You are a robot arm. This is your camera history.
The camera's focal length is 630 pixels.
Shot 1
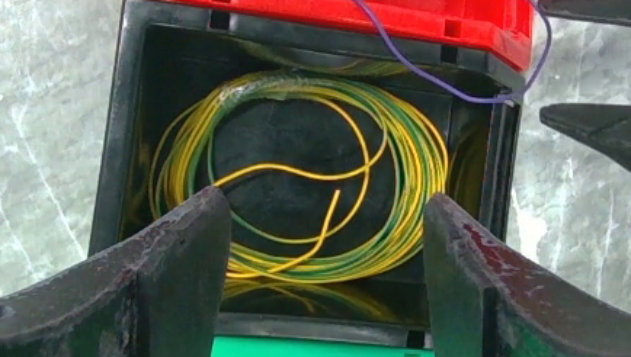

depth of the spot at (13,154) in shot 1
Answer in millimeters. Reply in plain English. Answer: About 299 millimeters from the camera.
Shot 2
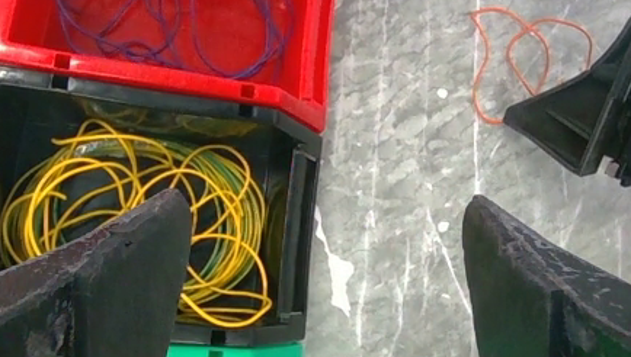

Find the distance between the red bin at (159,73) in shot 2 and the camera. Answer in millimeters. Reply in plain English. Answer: Depth: 310 millimeters.
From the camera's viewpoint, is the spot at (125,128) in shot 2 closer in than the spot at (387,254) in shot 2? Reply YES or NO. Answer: YES.
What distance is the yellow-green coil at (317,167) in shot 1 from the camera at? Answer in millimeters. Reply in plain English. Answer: I'd say 313 millimeters.
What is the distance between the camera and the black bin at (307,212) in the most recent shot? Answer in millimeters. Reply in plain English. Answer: Estimated at 368 millimeters.
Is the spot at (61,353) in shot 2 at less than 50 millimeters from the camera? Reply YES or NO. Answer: NO.
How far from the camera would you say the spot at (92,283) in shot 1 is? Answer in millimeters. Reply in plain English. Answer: Maybe 92 millimeters.
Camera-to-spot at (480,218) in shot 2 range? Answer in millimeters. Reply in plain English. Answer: That's 129 millimeters.
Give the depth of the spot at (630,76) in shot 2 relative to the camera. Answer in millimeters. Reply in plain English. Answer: About 344 millimeters from the camera.
